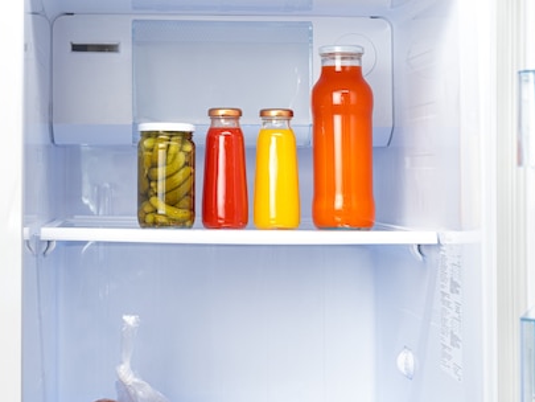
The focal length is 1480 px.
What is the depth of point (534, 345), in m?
1.649
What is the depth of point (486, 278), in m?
1.829
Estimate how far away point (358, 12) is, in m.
2.238
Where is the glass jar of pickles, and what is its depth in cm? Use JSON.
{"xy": [165, 175], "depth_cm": 207.9}
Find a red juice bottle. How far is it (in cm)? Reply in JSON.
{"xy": [225, 172], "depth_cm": 210.7}
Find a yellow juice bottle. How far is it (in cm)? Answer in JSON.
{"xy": [276, 172], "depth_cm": 210.8}
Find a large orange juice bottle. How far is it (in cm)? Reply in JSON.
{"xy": [342, 142], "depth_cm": 209.7}
